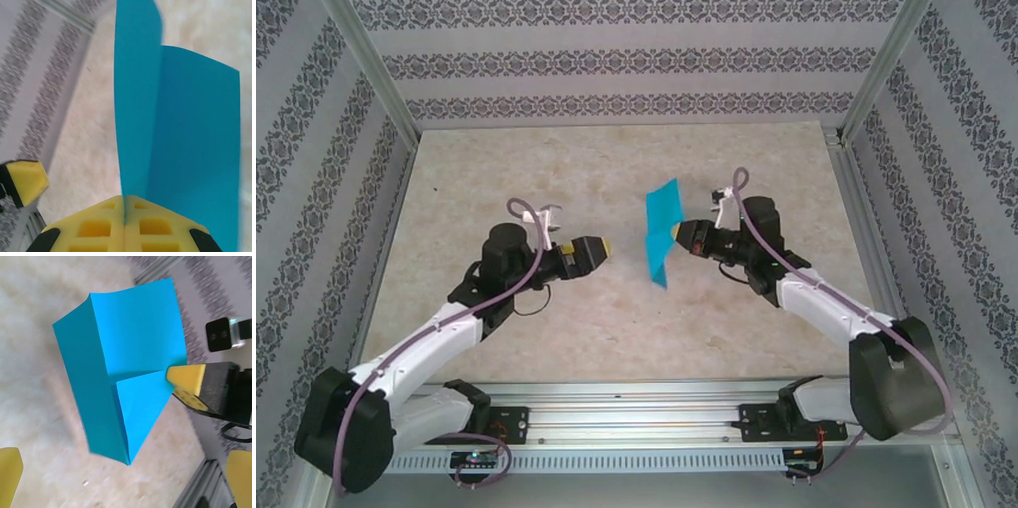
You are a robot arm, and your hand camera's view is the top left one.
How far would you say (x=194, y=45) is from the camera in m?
0.331

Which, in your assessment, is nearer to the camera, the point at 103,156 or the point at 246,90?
the point at 246,90

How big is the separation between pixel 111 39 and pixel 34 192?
50.6 cm

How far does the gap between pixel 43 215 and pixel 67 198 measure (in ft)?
0.520

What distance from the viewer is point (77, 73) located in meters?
0.784

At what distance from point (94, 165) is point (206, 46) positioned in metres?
0.322

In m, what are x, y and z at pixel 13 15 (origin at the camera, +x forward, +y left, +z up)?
(0.664, 0.365, 0.360)

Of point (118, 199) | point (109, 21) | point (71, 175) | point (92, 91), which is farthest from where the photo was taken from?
point (109, 21)

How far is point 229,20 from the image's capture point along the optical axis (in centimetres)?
29.4

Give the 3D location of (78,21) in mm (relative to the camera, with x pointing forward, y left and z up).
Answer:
(775, 177, 394)

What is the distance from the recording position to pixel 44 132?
2.398 ft

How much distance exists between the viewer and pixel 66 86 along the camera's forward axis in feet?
2.505

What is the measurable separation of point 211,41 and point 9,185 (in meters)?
0.340

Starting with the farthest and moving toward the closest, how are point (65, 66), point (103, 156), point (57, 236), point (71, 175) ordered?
point (65, 66), point (71, 175), point (103, 156), point (57, 236)

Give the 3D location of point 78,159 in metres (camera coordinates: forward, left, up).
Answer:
(0.536, 0.124, -0.088)

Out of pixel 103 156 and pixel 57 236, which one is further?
pixel 103 156

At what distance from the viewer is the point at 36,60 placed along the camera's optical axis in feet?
2.326

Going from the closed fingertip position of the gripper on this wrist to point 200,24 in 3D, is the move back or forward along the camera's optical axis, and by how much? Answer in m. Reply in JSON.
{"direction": "forward", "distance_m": 0.243}

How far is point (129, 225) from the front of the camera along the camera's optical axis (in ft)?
0.211

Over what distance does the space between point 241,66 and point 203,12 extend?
14.2 cm

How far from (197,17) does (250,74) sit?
6.37 inches

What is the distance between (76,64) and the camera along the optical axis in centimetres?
78.0

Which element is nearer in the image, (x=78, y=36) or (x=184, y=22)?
(x=184, y=22)

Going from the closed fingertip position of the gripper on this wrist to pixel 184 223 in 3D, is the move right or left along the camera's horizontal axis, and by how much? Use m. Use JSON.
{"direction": "right", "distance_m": 0.018}

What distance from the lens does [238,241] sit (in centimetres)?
20.0

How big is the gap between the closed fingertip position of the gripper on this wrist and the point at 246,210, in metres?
0.170

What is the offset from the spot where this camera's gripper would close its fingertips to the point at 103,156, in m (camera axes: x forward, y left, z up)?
(0.353, 0.049, -0.029)
